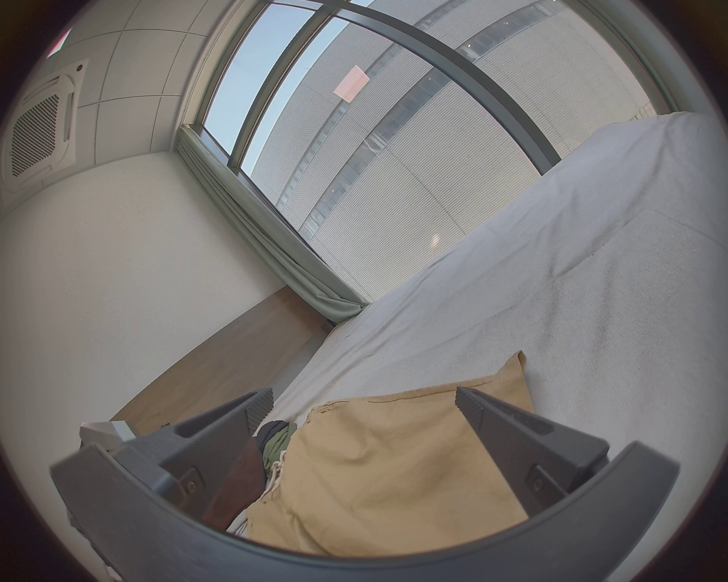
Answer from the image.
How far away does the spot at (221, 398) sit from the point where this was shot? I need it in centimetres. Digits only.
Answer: 74.9
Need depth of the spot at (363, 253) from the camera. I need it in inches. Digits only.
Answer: 48.1
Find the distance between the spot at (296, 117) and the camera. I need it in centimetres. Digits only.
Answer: 97.9
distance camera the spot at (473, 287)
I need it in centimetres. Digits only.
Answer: 41.9
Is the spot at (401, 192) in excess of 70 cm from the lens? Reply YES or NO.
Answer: YES
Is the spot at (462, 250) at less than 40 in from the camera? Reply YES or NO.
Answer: YES
